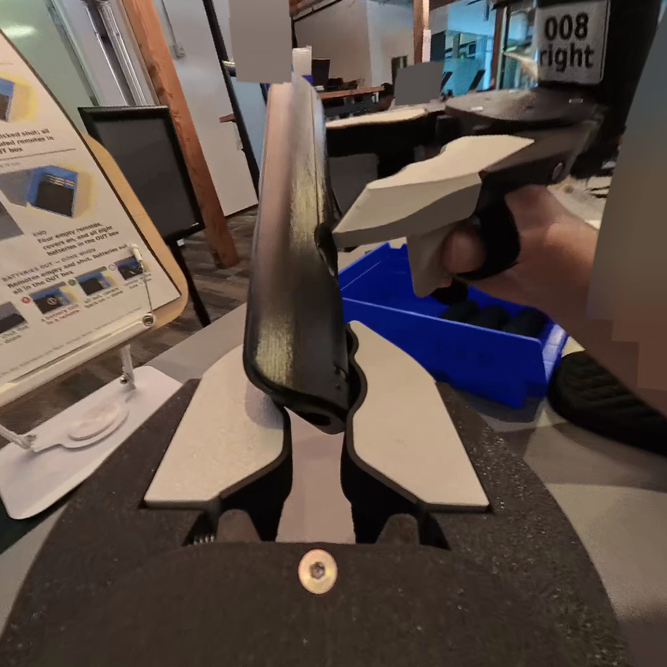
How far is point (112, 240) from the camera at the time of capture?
0.366 m

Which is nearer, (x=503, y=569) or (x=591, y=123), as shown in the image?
(x=503, y=569)

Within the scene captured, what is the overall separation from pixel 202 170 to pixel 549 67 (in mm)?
3142

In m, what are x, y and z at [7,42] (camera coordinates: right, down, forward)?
(-0.344, -0.304, 0.339)

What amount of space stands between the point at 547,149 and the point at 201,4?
248.02 inches

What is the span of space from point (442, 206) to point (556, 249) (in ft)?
0.348

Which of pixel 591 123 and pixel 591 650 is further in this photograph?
pixel 591 123

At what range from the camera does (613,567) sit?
0.760 ft

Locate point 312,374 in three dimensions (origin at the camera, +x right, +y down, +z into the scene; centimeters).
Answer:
(-0.5, 1.1, 7.9)

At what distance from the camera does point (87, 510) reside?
0.057 m

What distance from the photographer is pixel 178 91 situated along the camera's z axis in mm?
2512

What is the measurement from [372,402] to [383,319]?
32.1 cm

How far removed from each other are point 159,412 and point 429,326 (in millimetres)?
326

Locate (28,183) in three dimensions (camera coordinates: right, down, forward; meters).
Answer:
(-0.307, -0.149, 0.319)

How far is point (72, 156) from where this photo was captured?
13.63 inches

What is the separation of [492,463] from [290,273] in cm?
7.0

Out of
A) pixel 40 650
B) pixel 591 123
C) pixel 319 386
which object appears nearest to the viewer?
pixel 40 650

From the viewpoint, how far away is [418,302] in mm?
590

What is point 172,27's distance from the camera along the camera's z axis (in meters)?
4.141

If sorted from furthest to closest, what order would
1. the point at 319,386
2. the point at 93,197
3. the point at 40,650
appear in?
the point at 93,197 → the point at 319,386 → the point at 40,650

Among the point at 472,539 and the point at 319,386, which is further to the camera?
the point at 319,386

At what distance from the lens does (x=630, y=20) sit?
14.2 centimetres

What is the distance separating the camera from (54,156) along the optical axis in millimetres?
335
